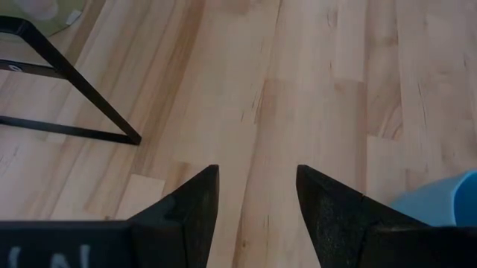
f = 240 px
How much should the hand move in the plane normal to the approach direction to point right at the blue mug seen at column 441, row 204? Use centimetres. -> right: 15.1 and down: 6.1
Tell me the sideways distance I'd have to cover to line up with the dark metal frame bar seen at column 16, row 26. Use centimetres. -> left: 13.5
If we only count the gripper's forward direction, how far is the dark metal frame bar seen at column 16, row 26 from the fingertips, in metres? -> 0.050
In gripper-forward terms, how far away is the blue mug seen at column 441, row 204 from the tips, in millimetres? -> 65
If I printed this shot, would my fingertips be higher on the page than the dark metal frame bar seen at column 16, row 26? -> no
